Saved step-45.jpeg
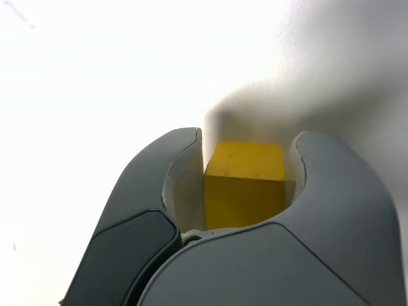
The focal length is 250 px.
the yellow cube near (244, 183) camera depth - 115 millimetres
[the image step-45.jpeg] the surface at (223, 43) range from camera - 148 millimetres
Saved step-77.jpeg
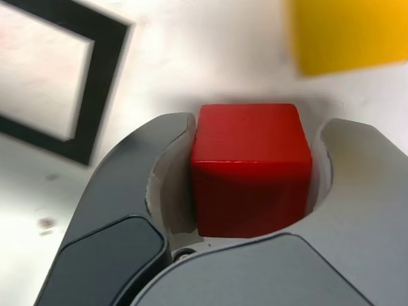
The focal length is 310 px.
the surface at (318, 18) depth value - 107 millimetres
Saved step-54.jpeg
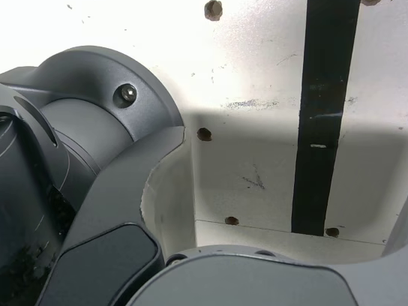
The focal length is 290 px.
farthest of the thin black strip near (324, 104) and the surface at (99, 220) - The thin black strip near (324, 104)
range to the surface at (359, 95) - 141 millimetres
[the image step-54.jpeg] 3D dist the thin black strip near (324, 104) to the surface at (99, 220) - 120 millimetres
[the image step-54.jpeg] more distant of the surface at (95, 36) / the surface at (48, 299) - The surface at (95, 36)
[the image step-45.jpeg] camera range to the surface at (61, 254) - 288 millimetres
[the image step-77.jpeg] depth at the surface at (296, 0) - 105 millimetres
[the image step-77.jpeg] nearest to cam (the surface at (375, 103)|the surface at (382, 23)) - The surface at (382, 23)
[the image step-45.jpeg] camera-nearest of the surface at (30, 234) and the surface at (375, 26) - The surface at (375, 26)
